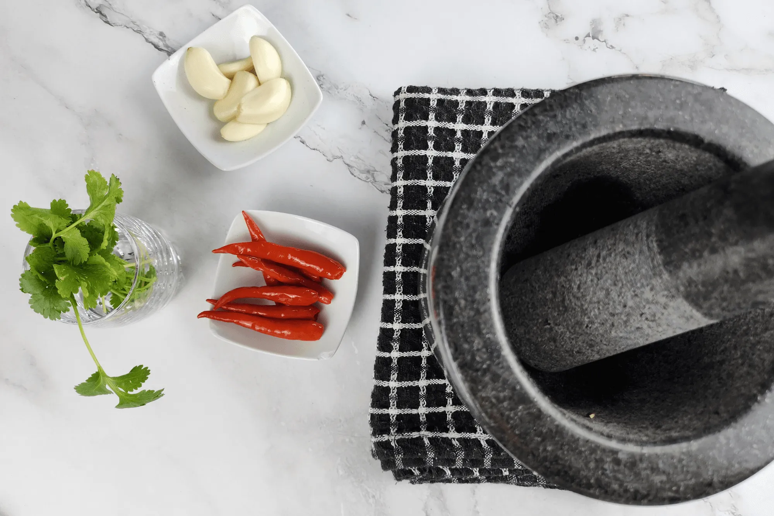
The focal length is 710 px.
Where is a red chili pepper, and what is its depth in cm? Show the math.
Location: (288, 257)
Opposite edges: (213, 249), (345, 270)
Apparent size = √((345 − 213)² + (270 − 249)²) = 134 px
Real size ≈ 6.7 cm
Distance = focal length × real size ÷ apparent size = 710 × 6.7 ÷ 134 = 35.5 cm
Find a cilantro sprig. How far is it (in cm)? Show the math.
Location: (85, 273)
Opposite edges: (62, 201), (127, 407)
Apparent size = √((127 − 62)² + (407 − 201)²) = 216 px
Real size ≈ 9.8 cm
Distance = focal length × real size ÷ apparent size = 710 × 9.8 ÷ 216 = 32.2 cm
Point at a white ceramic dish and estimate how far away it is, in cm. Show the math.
Location: (200, 108)
Opposite edges: (182, 131), (291, 47)
Apparent size = √((291 − 182)² + (131 − 47)²) = 138 px
Real size ≈ 7.2 cm
Distance = focal length × real size ÷ apparent size = 710 × 7.2 ÷ 138 = 37.0 cm
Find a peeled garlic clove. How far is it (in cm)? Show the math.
Location: (264, 102)
Opposite edges: (237, 121), (289, 86)
Apparent size = √((289 − 237)² + (121 − 86)²) = 63 px
Real size ≈ 3.2 cm
Distance = focal length × real size ÷ apparent size = 710 × 3.2 ÷ 63 = 36.1 cm
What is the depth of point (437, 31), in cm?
37.7
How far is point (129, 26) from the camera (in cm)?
38.6
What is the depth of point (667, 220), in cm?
22.7
